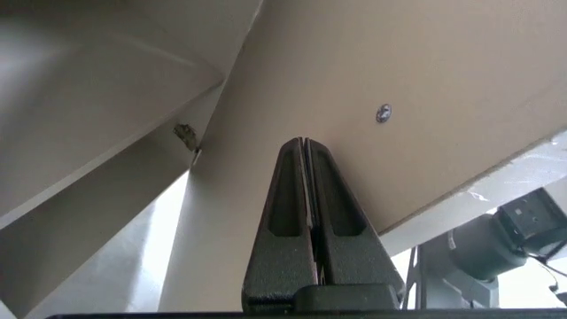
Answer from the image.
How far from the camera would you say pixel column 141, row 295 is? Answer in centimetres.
60 centimetres.
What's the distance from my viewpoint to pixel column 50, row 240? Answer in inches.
18 inches.
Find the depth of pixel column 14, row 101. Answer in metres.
0.29 metres.
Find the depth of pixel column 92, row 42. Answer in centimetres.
38 centimetres.
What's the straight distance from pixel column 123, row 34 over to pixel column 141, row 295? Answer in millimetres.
499 millimetres.
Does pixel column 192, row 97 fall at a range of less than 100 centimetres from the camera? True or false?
True.
